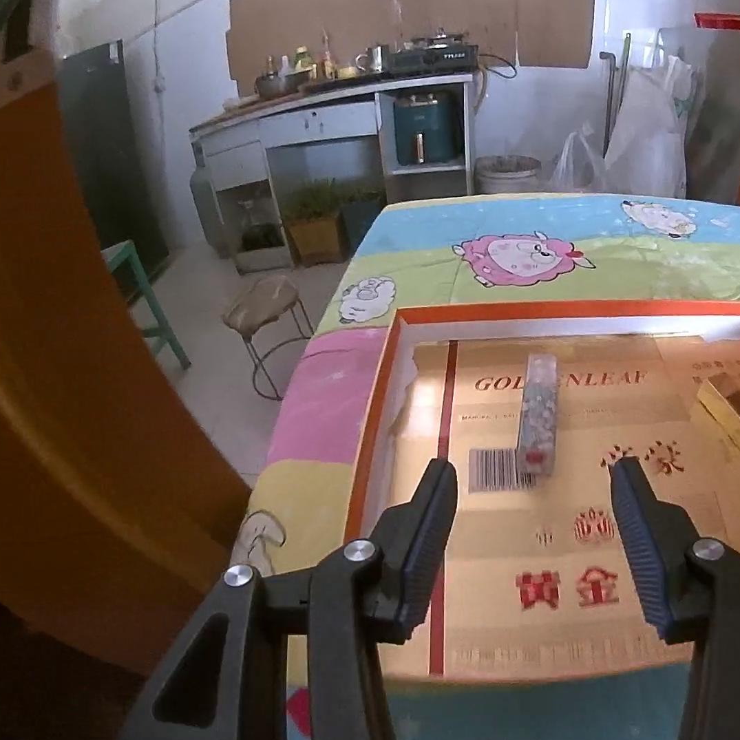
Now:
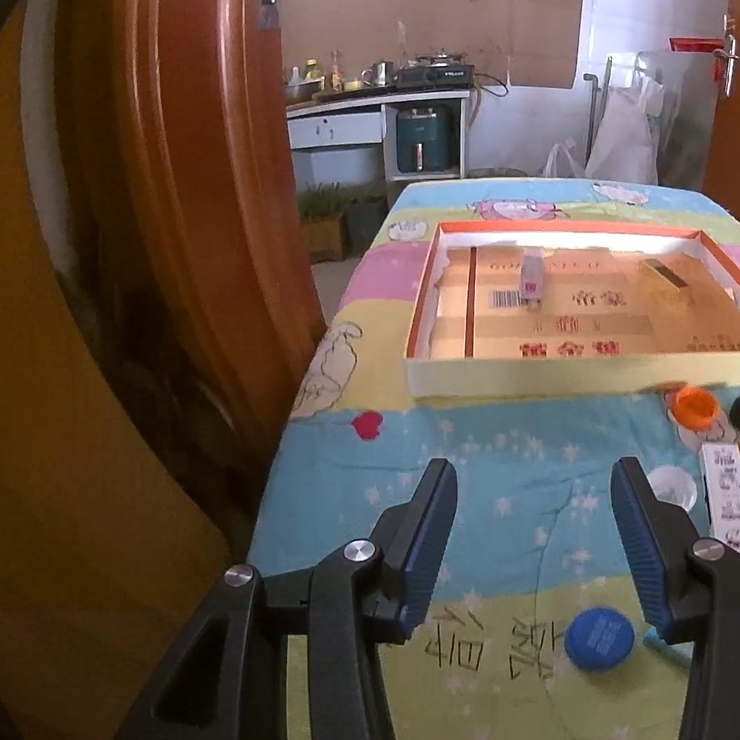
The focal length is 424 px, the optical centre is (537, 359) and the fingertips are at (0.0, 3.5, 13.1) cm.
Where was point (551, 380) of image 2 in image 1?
[564, 662]
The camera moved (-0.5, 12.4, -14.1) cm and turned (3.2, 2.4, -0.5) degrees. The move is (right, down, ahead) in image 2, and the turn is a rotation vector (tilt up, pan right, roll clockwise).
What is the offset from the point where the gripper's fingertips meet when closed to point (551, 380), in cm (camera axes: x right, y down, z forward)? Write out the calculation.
Match in image 1: (564, 662)
Lens distortion: too large to triangulate
Estimated depth ≈ 26.9 cm
Right of the camera = (x - centre x) * depth / focal length = (551 - 537) * 26.9 / 424 = 0.9 cm
Down from the camera = (y - centre y) * depth / focal length = (380 - 359) * 26.9 / 424 = 1.3 cm
Offset = (right, down, depth) - fingertips = (0.9, 1.3, 26.9) - (0.0, 3.5, 13.1) = (0.9, -2.2, 13.8) cm
If I closed now, would that point be between the fingertips? no
